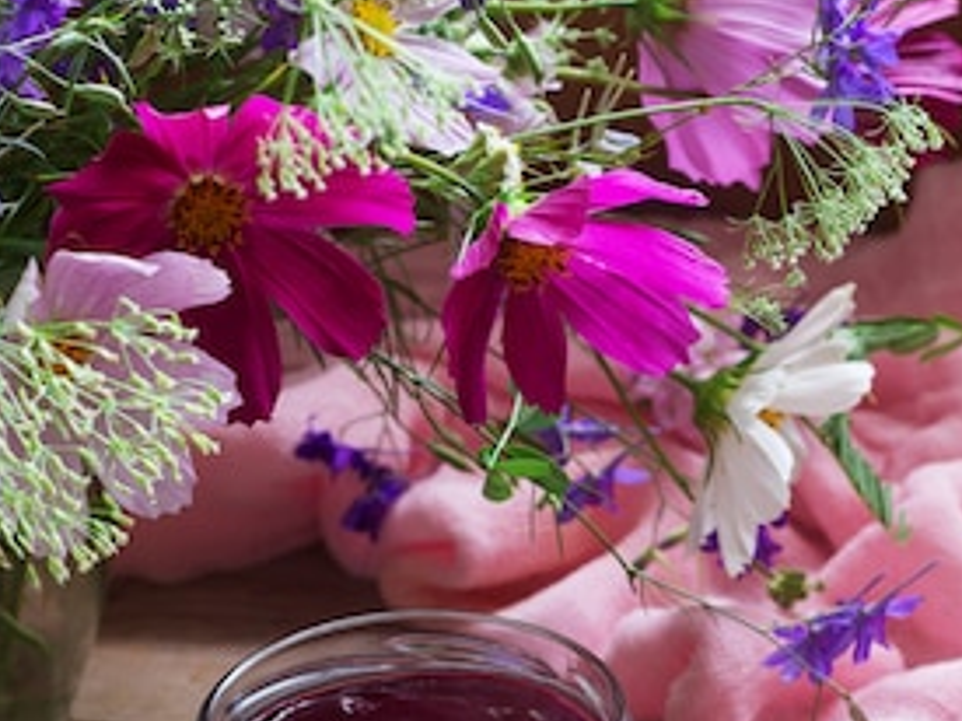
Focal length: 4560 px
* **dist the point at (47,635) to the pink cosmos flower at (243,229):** 18.5 centimeters
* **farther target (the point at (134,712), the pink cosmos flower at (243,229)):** the point at (134,712)
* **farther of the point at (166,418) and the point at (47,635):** the point at (47,635)
